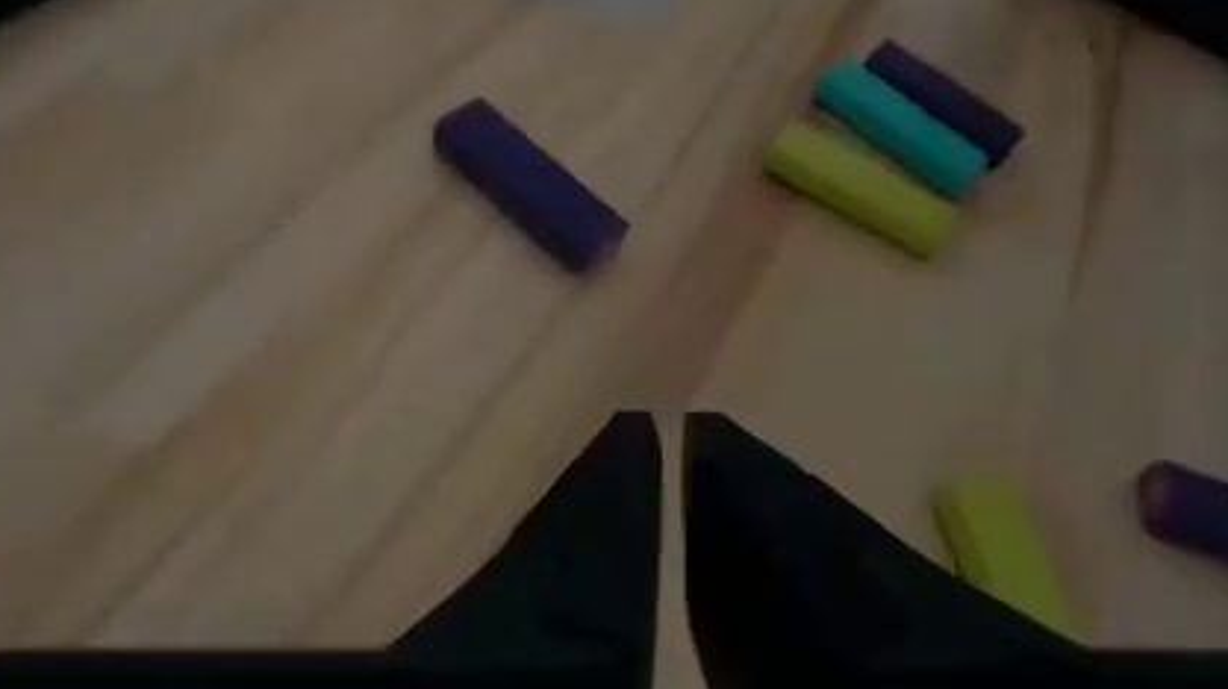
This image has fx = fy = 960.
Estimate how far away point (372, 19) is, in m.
0.386
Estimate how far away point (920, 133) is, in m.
0.404
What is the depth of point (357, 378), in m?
0.283
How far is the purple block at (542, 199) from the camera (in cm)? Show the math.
Physical size ≈ 7.9 cm
Endpoints: (448, 114), (607, 258)
Apparent size = sqrt((607 - 448)^2 + (258 - 114)^2) = 215 px
Distance = focal length * physical size / apparent size = 960 * 7.9 / 215 = 35.3 cm
